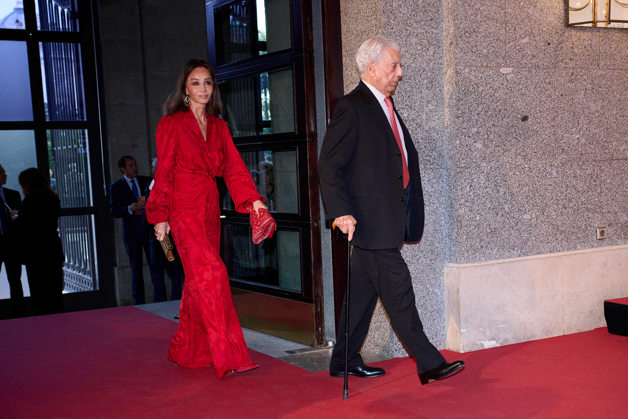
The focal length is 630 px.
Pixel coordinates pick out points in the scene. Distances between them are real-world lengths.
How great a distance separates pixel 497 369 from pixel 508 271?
830 mm

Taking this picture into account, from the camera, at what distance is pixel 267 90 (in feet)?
15.7

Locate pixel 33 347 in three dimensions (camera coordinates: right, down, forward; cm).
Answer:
(-214, 105, 482)

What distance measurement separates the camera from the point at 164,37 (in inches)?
333

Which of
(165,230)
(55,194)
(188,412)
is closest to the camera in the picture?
(188,412)

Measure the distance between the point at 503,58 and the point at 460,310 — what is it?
175cm

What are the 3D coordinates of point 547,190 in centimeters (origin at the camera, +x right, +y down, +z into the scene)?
(169, -14, 455)

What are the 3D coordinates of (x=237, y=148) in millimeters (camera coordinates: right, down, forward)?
(-632, -505, 5219)

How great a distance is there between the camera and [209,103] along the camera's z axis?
4.27 meters

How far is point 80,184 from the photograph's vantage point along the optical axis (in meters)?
8.50

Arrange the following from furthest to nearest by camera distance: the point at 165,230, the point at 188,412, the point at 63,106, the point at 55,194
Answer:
1. the point at 63,106
2. the point at 55,194
3. the point at 165,230
4. the point at 188,412

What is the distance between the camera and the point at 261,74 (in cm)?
481

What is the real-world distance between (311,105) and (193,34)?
4.87 metres

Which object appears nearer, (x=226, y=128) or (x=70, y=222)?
(x=226, y=128)

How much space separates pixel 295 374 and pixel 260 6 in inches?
108

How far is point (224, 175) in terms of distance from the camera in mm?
4137

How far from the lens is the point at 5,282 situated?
26.2ft

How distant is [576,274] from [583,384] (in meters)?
1.39

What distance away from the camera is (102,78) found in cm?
828

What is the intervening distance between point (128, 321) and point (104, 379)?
1.97m

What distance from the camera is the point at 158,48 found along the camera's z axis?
27.7 ft

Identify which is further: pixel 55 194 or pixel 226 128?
pixel 55 194

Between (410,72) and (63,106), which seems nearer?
(410,72)
